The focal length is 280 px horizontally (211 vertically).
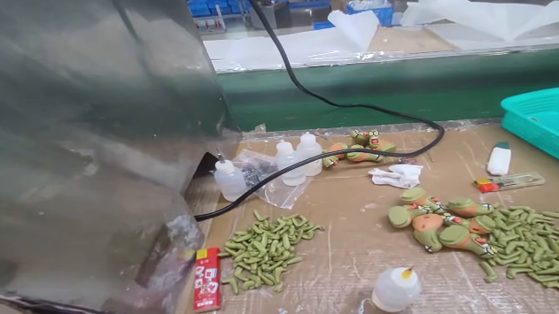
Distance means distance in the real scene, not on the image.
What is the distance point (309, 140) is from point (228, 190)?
141mm

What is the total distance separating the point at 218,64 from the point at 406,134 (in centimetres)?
67.8

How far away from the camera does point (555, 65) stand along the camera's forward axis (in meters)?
0.845

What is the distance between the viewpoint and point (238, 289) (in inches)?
10.99

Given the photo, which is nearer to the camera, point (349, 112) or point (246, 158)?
point (246, 158)

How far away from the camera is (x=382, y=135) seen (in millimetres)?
482

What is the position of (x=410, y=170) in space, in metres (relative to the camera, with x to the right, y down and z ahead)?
(0.181, 0.025, 0.365)

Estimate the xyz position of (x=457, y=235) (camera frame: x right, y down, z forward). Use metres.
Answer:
(0.194, 0.112, 0.271)

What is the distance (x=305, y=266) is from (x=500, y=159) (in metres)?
0.352

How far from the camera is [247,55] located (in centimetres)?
95.4

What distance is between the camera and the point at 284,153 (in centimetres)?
36.7

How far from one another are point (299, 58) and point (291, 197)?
0.649 m

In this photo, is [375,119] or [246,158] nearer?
[246,158]

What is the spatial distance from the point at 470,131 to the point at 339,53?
0.529 metres

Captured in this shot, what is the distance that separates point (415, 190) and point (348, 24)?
2.696 ft

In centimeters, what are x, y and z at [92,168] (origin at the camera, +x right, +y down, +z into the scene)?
(-13.1, 1.2, 21.1)

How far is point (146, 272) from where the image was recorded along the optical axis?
242mm

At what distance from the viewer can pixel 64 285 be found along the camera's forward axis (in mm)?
175

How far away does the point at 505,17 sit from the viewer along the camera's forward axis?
2.709 ft

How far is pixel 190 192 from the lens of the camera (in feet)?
1.420
